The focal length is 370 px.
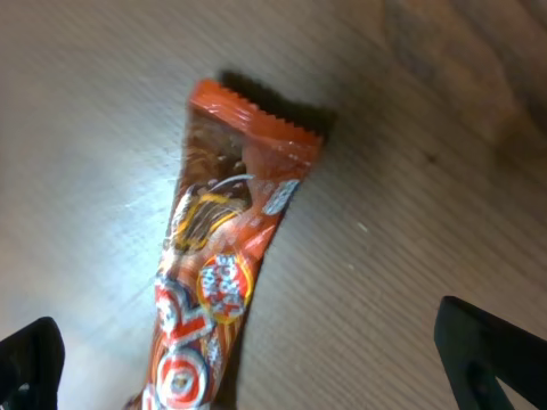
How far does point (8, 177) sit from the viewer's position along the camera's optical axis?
0.17 meters

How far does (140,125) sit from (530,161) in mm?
145

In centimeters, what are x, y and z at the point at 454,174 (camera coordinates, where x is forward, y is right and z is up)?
(13.8, 6.4, 1.1)

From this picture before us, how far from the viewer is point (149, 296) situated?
0.18 m

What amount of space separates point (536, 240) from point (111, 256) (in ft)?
0.58

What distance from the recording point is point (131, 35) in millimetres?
141

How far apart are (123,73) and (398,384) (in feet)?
0.58

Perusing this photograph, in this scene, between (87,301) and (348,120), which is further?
(87,301)

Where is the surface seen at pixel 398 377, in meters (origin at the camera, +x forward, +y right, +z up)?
(0.167, 0.054, -0.075)

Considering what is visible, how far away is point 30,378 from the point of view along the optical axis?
0.07 m

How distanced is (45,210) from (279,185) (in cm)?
12.2

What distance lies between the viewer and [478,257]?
14.6cm

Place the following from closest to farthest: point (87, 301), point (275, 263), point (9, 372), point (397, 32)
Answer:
1. point (9, 372)
2. point (397, 32)
3. point (275, 263)
4. point (87, 301)

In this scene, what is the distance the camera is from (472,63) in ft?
0.42

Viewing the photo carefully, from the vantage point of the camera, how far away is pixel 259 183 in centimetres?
13.6

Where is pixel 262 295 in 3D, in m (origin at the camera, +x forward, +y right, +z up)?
(0.166, -0.005, -0.041)

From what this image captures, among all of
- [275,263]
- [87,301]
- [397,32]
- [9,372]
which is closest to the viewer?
[9,372]

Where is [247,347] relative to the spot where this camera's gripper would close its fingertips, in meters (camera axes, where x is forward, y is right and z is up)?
(0.082, -0.003, -0.034)

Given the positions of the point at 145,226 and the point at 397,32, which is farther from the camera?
the point at 145,226

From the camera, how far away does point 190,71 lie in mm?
141

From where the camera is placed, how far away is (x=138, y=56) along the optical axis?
0.14 meters

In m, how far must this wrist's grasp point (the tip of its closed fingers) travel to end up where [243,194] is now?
0.06

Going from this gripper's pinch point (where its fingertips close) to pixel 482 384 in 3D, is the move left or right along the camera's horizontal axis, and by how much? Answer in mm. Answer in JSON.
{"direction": "right", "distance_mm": 54}

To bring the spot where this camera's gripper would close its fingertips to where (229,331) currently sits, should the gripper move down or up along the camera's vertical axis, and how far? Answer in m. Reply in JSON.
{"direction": "down", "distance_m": 0.020}

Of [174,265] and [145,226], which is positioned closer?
[174,265]

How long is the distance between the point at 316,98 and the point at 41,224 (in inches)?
5.78

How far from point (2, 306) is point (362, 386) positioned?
0.20 meters
